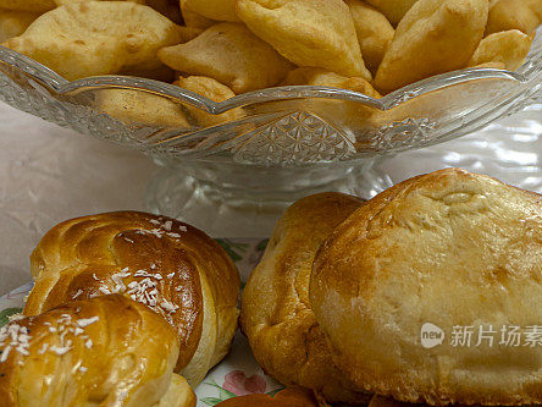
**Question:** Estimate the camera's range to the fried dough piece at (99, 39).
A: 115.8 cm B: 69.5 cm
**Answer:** B: 69.5 cm

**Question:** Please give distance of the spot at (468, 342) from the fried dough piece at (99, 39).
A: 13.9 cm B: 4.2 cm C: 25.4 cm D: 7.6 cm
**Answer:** C: 25.4 cm

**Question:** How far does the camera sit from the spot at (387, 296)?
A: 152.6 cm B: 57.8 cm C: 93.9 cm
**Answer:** B: 57.8 cm

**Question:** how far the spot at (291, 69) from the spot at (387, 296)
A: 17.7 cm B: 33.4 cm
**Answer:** A: 17.7 cm

